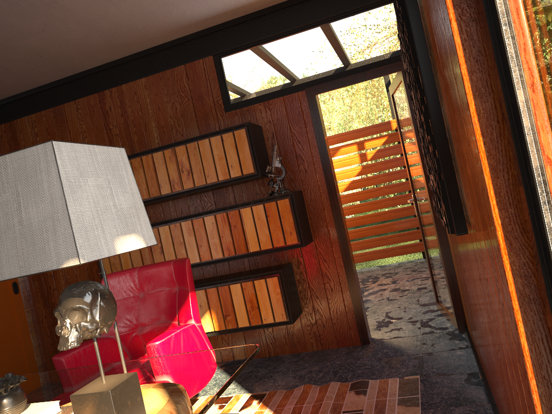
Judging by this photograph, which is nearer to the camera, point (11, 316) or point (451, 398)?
point (451, 398)

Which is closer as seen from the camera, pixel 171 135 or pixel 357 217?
pixel 171 135

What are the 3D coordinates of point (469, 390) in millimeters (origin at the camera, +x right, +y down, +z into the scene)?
(984, 935, 2434)

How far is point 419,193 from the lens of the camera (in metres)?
3.76

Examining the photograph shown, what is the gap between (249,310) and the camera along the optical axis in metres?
3.39

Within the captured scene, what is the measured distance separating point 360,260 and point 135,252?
12.6 ft

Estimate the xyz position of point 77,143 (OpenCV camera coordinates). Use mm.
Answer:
(-459, -147, 1108)

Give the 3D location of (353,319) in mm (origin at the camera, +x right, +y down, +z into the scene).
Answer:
(572, 830, 3512)

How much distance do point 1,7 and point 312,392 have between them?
286cm

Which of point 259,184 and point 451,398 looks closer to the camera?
point 451,398

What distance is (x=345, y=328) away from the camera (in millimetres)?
3535

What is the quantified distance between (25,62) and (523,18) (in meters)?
3.68

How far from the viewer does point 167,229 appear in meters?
3.53

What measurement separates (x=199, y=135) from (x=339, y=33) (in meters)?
1.30

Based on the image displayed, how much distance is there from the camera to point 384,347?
11.0ft

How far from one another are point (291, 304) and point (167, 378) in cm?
184

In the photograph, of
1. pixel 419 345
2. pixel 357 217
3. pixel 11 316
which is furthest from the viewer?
pixel 357 217

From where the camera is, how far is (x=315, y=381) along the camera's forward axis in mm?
2997

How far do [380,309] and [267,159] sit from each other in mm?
1853

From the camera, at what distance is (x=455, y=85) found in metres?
1.16

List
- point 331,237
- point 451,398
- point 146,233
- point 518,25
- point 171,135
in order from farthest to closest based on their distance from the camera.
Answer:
point 171,135, point 331,237, point 451,398, point 146,233, point 518,25

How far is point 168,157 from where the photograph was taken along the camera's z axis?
3.50 metres

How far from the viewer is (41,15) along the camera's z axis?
2932 mm
